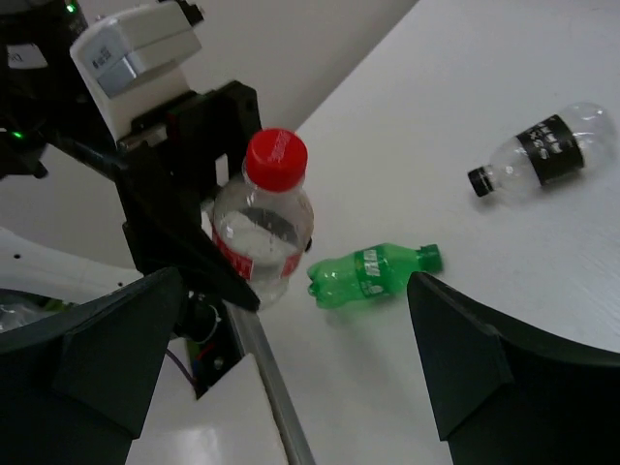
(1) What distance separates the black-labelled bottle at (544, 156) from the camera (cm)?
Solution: Approx. 37.5 centimeters.
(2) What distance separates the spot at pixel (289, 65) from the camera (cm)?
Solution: Approx. 74.8 centimeters.
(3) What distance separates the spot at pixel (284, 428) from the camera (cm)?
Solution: Approx. 47.7 centimeters.
